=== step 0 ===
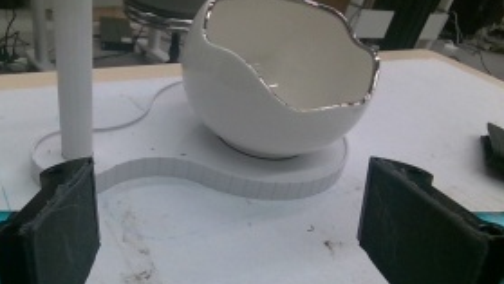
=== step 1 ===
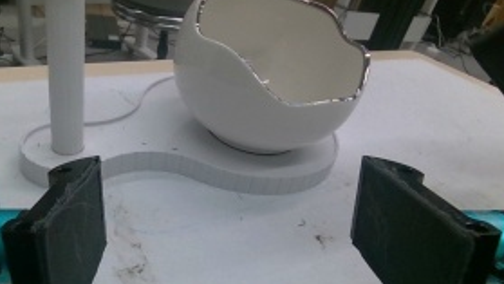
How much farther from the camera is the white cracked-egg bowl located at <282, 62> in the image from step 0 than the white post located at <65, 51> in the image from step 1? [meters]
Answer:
0.118 metres
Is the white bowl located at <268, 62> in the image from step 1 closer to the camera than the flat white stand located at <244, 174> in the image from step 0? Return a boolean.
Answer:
false
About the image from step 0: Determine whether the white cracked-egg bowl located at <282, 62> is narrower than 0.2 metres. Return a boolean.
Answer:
true
